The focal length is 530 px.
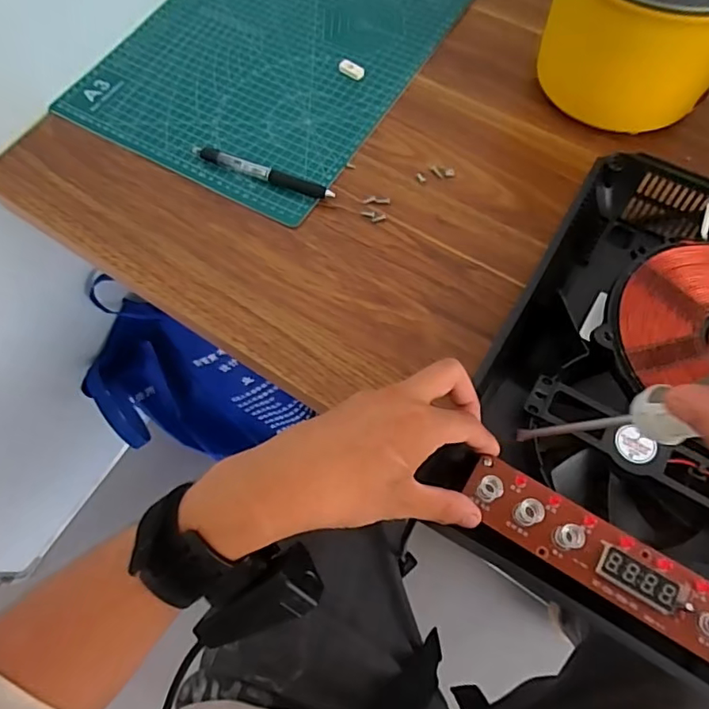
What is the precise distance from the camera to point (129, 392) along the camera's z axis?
904 millimetres

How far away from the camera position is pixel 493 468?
32.5 centimetres

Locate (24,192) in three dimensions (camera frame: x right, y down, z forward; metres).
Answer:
(-0.304, -0.149, 0.490)

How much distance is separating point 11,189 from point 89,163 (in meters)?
0.075

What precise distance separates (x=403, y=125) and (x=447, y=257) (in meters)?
0.160

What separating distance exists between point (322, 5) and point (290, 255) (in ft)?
1.113

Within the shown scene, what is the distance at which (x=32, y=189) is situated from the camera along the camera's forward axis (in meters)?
0.490

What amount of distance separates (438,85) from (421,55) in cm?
4.6

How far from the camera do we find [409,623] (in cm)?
53.1

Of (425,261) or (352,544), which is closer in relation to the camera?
(425,261)

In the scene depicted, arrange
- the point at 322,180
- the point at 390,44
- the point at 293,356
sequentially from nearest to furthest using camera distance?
the point at 293,356
the point at 322,180
the point at 390,44

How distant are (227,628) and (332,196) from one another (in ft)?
1.145

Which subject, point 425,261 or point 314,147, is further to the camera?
point 314,147

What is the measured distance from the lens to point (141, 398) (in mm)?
924

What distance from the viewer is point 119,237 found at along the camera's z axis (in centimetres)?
46.1

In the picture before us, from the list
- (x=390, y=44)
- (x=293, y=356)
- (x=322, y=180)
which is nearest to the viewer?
(x=293, y=356)

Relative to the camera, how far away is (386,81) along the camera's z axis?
0.545 meters

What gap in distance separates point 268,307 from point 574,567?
28.5 cm

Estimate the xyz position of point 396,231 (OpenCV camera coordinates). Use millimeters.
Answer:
(37, -107, 465)

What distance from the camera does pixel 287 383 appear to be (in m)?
0.408

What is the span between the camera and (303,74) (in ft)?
1.808

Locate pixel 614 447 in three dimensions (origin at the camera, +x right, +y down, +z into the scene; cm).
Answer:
(16.4, 5.9, 33.7)

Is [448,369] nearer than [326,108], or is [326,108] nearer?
[448,369]
